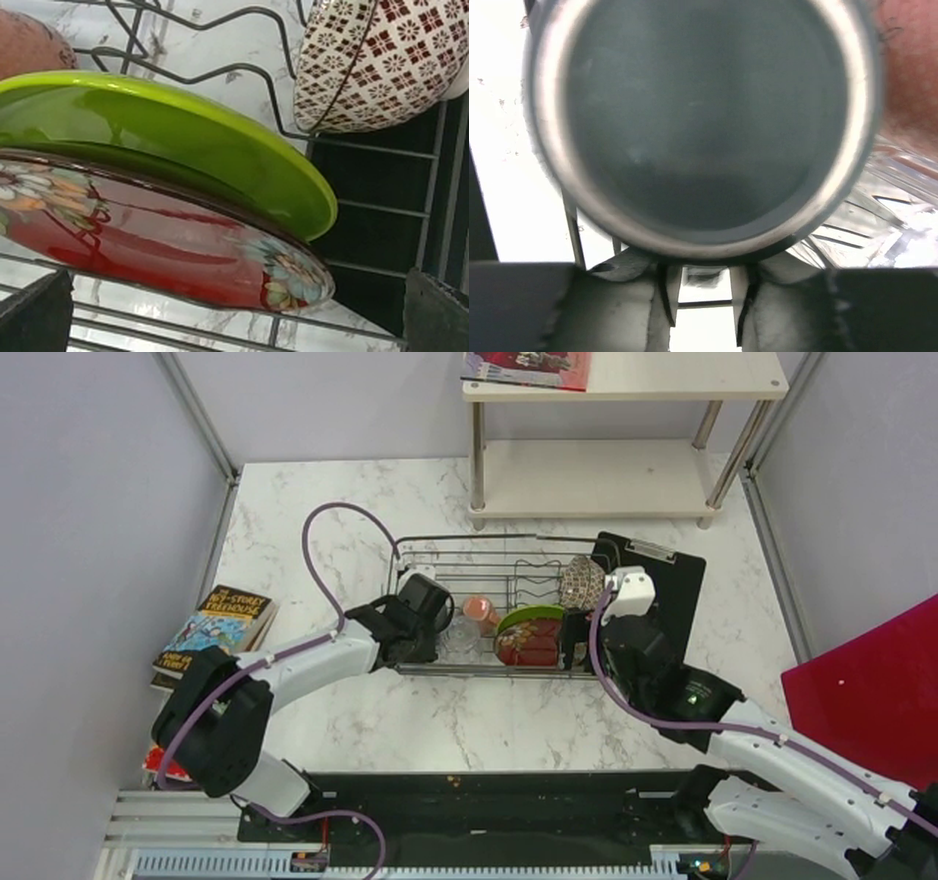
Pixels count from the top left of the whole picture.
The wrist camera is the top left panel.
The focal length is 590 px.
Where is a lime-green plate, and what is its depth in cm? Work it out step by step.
Location: (156, 130)
Opposite edges: (151, 177), (178, 90)
Apparent size = √((178 − 151)² + (177 − 90)²) = 91 px
Real size ≈ 3.0 cm
Depth = focal length × real size ÷ apparent size = 590 × 3.0 ÷ 91 = 19.5 cm
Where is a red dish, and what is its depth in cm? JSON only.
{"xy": [111, 220], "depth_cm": 24.5}
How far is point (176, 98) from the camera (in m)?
0.181
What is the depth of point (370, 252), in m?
0.299
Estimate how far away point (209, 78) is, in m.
0.339
